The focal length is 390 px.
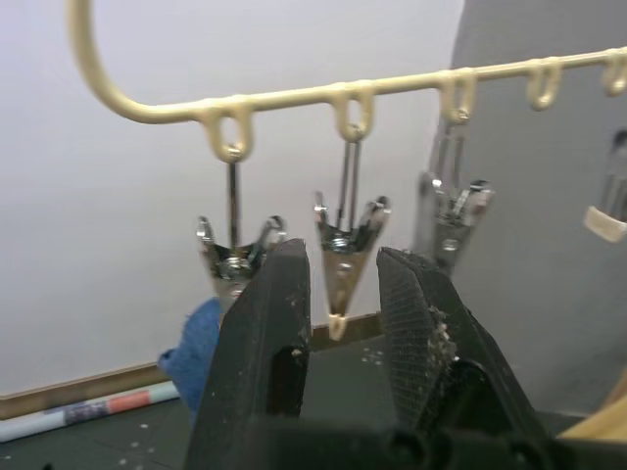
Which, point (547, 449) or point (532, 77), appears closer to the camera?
point (547, 449)

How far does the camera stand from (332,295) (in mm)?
180

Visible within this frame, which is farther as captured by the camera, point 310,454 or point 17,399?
point 17,399

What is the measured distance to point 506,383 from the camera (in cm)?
6.2

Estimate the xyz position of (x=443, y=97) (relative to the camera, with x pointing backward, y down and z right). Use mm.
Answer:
(-188, -70, 64)

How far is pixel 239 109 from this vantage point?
0.138 metres

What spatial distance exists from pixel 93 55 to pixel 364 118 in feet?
0.368

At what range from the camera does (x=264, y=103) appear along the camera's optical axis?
0.146 meters

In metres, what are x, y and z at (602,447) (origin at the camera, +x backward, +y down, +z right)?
(-0.051, 0.028, 0.039)

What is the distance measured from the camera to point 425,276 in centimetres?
8.1

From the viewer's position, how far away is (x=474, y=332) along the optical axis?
0.069m

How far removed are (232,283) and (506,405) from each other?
0.116 meters

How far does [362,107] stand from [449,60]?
2.955 feet

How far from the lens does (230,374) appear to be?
0.061m

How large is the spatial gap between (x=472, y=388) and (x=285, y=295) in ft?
0.120

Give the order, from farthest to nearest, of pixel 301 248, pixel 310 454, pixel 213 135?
pixel 213 135, pixel 301 248, pixel 310 454

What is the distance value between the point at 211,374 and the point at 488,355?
0.047 metres

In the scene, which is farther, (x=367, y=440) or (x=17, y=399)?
(x=17, y=399)

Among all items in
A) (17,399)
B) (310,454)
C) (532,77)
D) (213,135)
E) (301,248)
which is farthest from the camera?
(17,399)

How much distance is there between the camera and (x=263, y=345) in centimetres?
6.4

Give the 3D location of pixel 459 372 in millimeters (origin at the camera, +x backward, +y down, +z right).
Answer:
(-63, 22, 24)

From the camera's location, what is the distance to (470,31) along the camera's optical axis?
32.72 inches

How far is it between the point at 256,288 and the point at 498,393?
47 mm
